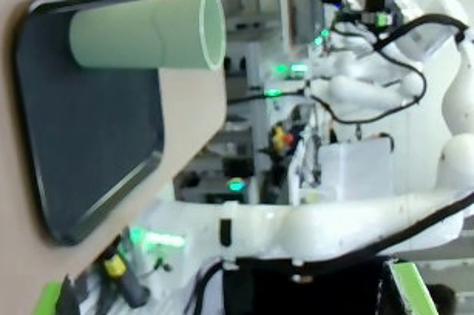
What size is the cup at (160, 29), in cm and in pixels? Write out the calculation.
Physical size ≈ 17.5 cm
Edge pixels: (70, 29), (224, 29)
Size in pixels = 224 − 70 = 154 px
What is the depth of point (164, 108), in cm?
89.5
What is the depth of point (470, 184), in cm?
95.0
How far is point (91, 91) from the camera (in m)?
0.67
